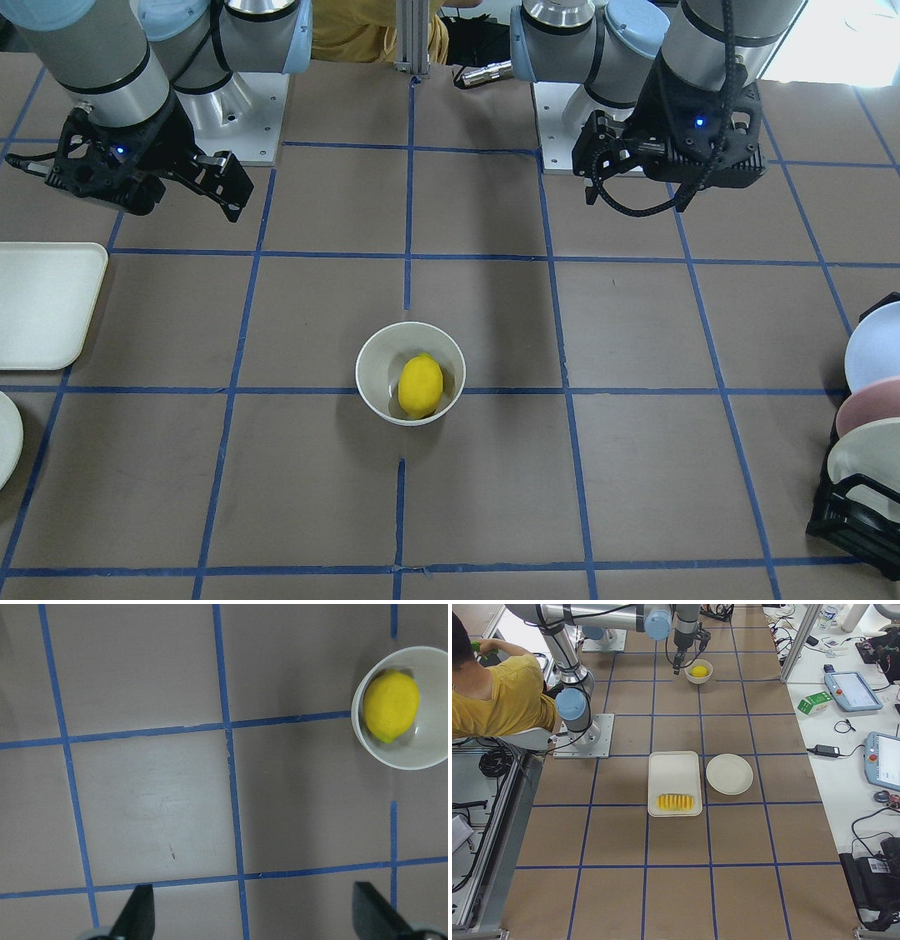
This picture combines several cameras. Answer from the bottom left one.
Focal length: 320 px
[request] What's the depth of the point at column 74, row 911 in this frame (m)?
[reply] About 0.525 meters.
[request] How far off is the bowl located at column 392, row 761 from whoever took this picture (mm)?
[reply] About 422 millimeters.
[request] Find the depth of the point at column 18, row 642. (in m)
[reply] About 0.454 meters.
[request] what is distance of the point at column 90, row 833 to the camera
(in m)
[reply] About 0.503 meters.
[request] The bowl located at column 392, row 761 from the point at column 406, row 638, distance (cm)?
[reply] About 18.1 centimeters.
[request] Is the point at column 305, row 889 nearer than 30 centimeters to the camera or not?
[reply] No.
